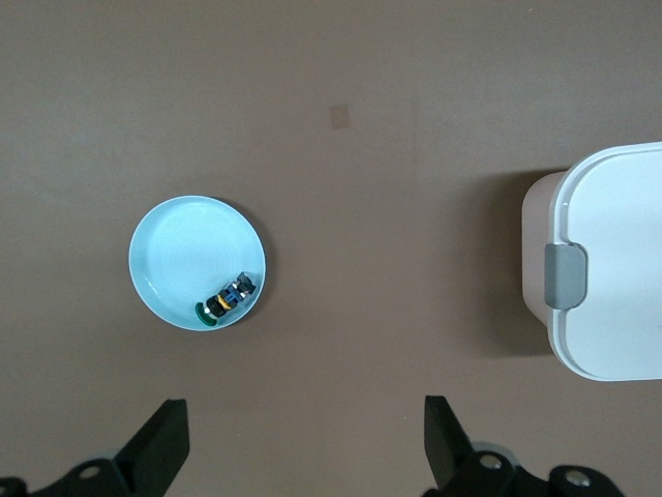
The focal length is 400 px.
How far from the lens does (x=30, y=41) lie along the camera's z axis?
50.9 centimetres

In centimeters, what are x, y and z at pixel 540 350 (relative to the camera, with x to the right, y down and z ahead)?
(29.0, 13.7, 56.0)

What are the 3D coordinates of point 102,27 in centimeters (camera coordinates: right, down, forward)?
(-29.3, -28.5, 50.3)

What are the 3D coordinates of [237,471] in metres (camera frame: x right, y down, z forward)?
(-0.148, 0.334, 0.609)

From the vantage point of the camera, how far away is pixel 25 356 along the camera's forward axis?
0.586 m

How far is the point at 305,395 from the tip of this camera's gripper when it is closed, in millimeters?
444

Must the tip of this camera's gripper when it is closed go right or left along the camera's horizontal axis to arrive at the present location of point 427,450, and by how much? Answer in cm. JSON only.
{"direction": "right", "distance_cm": 4.4}

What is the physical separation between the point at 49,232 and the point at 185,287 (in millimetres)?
204

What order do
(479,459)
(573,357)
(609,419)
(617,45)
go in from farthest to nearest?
(609,419), (617,45), (573,357), (479,459)

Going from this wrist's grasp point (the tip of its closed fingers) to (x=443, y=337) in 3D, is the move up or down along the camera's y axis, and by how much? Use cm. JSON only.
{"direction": "down", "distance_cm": 5.5}

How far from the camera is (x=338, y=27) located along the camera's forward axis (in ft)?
1.622

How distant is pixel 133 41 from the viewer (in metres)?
0.505

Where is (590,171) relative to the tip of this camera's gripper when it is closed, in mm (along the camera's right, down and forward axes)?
(248, -138, 205)

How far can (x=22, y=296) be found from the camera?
0.570 m

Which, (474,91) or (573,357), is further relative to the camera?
(474,91)

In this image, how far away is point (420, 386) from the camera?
22.64 inches

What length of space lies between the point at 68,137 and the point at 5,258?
0.198 metres

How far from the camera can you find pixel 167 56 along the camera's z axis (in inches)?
19.95

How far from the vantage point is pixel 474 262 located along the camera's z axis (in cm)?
54.1

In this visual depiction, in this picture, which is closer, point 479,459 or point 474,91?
point 479,459

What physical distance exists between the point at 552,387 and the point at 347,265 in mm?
345

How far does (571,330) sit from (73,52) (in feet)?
2.205

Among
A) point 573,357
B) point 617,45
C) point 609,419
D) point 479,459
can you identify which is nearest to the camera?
point 479,459

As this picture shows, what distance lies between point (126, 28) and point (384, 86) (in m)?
0.334

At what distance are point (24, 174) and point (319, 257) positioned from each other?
41.6 centimetres

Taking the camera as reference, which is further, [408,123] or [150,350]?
[150,350]

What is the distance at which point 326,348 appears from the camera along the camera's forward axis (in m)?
0.569
